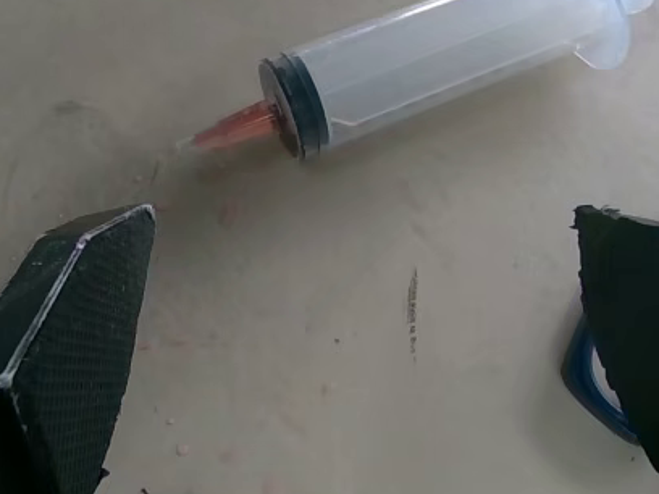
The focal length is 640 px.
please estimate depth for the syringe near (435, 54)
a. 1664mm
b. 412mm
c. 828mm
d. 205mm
d.
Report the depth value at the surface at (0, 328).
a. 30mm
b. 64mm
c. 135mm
b.
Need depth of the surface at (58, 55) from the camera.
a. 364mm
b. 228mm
b.
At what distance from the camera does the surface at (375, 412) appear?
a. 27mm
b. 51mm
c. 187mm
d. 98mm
c.
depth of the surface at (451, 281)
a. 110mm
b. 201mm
b.
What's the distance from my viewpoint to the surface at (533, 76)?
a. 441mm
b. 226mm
b.
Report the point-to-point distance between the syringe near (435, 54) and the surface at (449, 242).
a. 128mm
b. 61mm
b.
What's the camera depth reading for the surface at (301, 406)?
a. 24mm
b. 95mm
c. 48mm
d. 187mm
d.
